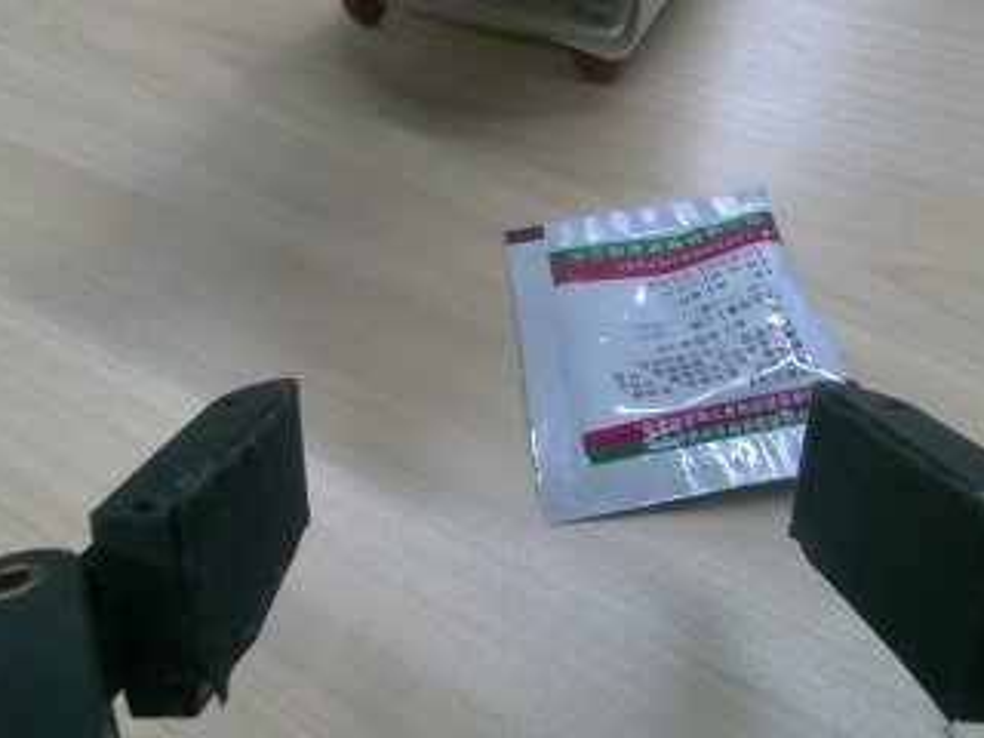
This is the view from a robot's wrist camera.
[INFO] the printed packet depth estimate: 6 in.
